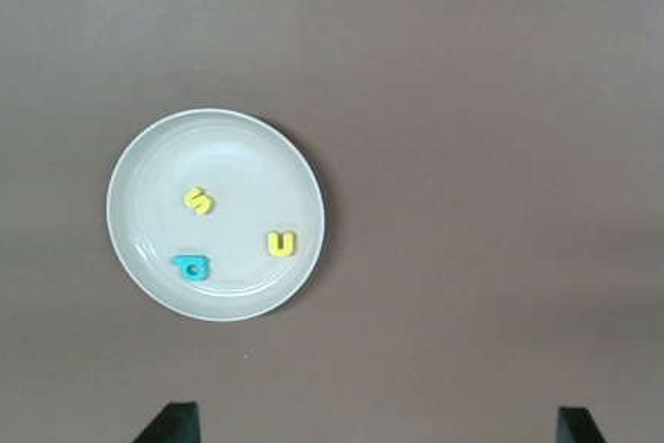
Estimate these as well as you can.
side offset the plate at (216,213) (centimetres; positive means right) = -18.0
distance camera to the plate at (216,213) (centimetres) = 56.9
